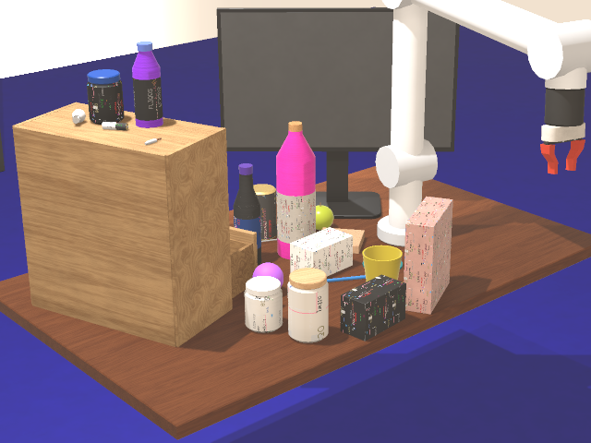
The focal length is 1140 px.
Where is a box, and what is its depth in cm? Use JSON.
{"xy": [428, 254], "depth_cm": 227.8}
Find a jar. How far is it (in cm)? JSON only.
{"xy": [307, 305], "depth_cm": 217.9}
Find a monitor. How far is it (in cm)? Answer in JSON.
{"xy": [327, 87], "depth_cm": 277.0}
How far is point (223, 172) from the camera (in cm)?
223.0
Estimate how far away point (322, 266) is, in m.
2.480
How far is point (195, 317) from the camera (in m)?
2.240
